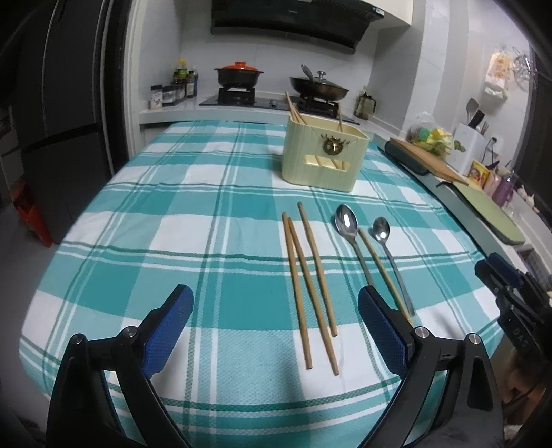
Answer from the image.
the cream utensil holder @ <323, 159> z-depth (inches) = 15
true distance the cream utensil holder @ <323, 159> to the table @ <166, 221> (inches) = 12
the larger spoon @ <352, 237> ↔ the spot at pixel <347, 132> distance (inches) = 11
camera range to the spot at pixel <347, 132> (inches) = 18
range the spot at pixel <264, 71> to the spot at pixel <398, 119> (inches) = 33
